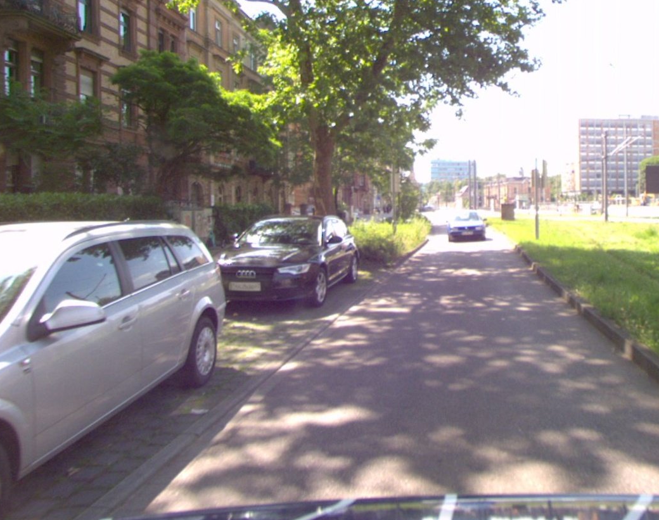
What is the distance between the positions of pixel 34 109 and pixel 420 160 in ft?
113

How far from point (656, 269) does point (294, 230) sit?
8.02 meters

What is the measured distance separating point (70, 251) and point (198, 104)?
1694cm

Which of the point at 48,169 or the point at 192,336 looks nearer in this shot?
the point at 192,336

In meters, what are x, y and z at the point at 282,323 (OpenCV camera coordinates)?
(-0.56, 0.94, 9.17)

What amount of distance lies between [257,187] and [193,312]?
43147mm

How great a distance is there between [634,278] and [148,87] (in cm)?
1632

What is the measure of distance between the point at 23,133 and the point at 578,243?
1962cm

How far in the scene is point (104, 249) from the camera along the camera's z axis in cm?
472

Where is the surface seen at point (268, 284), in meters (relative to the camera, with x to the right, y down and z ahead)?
(-0.77, 0.34, 9.10)

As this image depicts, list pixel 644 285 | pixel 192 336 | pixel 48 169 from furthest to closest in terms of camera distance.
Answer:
pixel 48 169
pixel 644 285
pixel 192 336

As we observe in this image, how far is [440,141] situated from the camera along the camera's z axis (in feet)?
144

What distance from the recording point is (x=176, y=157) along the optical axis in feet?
74.3

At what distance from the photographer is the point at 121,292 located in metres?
4.55

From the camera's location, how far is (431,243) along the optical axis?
2660cm

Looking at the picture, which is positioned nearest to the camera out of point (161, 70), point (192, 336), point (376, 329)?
point (192, 336)

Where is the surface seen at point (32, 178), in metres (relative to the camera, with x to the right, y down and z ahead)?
(-10.44, -3.17, 24.02)

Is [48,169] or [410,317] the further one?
[48,169]

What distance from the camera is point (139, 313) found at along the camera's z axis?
15.3 feet

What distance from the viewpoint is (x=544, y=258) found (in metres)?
15.1

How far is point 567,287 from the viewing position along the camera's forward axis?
10184 millimetres

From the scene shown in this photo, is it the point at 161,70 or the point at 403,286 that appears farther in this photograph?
the point at 161,70

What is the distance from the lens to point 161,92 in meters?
20.5
